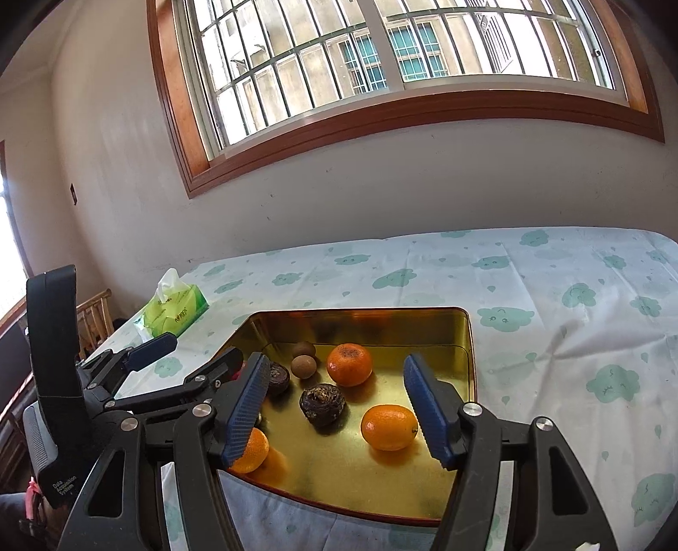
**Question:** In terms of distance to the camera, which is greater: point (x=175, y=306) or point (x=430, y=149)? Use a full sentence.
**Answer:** Of point (x=175, y=306) and point (x=430, y=149), the camera is farther from point (x=430, y=149).

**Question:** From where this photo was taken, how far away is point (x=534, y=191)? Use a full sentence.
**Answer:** From the lens, point (x=534, y=191) is about 18.0 in away.

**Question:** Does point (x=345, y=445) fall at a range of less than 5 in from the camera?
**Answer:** no

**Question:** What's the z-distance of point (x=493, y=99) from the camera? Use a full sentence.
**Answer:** By my estimate, point (x=493, y=99) is 15.5 in from the camera.

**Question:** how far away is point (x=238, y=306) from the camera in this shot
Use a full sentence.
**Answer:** The scene depth at point (x=238, y=306) is 17.4 in.

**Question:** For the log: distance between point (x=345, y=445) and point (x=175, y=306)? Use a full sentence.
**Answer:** As the crow flies, point (x=345, y=445) to point (x=175, y=306) is 15.0 in.

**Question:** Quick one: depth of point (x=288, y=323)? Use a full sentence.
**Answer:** Looking through the camera, point (x=288, y=323) is about 11.4 in away.

